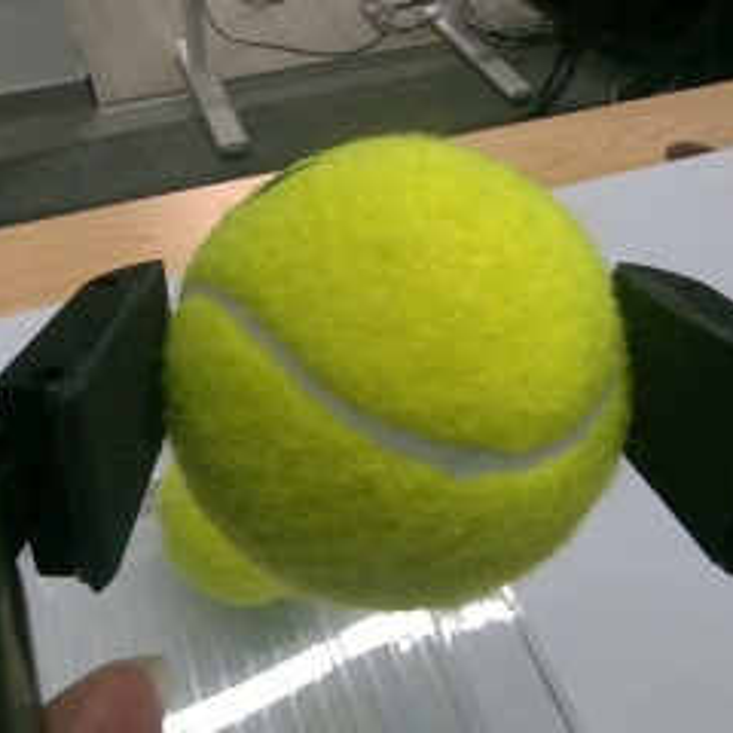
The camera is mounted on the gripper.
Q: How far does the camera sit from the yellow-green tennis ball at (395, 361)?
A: 8.1 centimeters
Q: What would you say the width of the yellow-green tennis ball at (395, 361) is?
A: 6.7 centimeters
